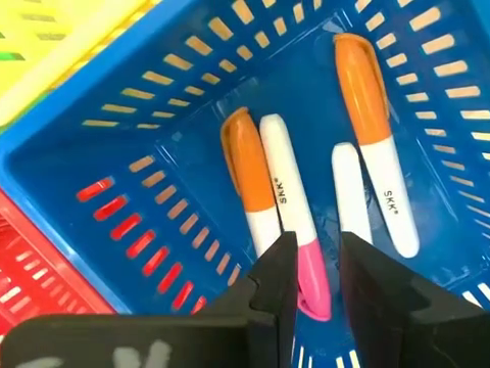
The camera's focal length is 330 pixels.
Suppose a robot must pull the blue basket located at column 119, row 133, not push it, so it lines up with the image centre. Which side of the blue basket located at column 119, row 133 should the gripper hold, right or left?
right
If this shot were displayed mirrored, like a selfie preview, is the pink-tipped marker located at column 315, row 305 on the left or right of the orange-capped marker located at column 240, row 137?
left
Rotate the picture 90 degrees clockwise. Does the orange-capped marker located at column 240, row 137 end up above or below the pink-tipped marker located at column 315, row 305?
above
